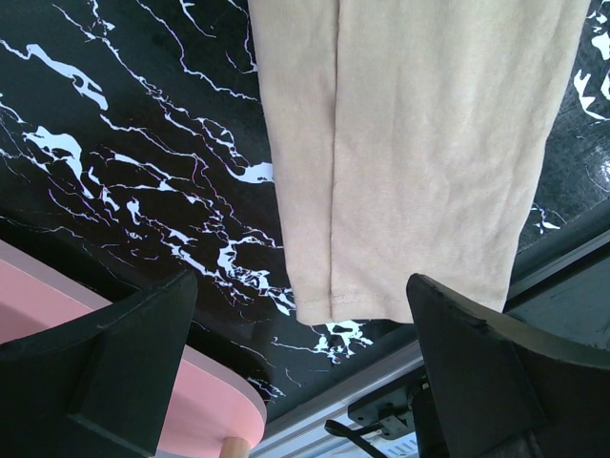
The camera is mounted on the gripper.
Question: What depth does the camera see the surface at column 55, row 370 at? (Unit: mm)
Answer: 65mm

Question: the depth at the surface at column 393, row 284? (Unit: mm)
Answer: 276mm

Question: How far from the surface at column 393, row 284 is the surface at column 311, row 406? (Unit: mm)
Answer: 212mm

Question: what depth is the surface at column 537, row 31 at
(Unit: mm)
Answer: 186mm

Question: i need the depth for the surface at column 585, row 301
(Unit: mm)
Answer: 279mm

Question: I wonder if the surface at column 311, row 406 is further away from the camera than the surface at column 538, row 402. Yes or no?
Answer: Yes

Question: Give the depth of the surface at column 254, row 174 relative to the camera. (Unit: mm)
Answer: 251mm

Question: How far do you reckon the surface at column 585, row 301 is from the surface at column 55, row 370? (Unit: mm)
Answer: 335mm

